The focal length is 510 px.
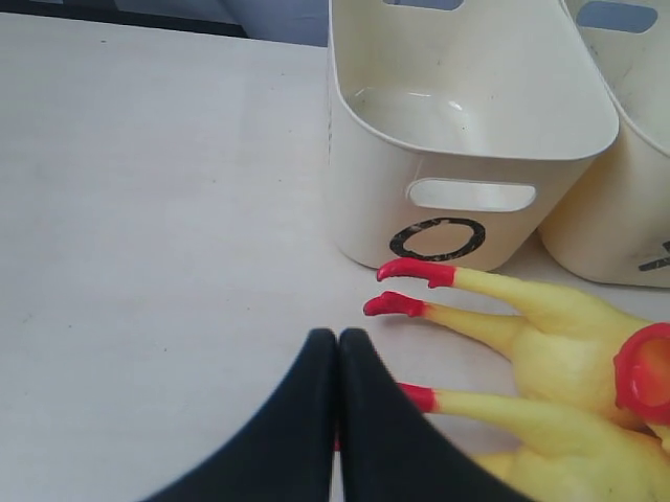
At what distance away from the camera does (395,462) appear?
6.7 centimetres

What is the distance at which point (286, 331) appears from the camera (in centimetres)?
36.2

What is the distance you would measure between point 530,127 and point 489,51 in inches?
4.01

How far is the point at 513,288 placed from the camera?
0.307 m

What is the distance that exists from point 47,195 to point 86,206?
0.032 m

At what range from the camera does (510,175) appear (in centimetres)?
30.1

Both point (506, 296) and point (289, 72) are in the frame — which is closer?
point (506, 296)

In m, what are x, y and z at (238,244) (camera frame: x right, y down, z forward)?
(-0.075, 0.013, 0.402)

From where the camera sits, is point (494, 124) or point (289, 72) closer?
point (494, 124)

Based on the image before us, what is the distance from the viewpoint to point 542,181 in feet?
1.015

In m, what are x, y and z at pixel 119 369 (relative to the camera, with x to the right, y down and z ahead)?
(-0.136, 0.091, 0.331)

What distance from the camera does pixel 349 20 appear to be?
44.6 cm

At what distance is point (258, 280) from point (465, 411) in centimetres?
17.9

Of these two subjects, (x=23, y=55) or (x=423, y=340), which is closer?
(x=423, y=340)

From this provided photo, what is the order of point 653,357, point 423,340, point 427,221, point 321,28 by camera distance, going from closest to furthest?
1. point 653,357
2. point 427,221
3. point 423,340
4. point 321,28

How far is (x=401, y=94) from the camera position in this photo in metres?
0.531

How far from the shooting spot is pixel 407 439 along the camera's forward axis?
0.240 feet

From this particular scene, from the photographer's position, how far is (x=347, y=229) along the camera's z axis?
374 mm

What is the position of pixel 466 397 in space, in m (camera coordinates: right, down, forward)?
(0.069, 0.089, 0.269)

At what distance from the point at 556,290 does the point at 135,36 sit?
0.479 meters

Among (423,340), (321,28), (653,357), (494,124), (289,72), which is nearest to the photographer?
(653,357)

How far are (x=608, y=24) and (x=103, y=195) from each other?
48.5 centimetres
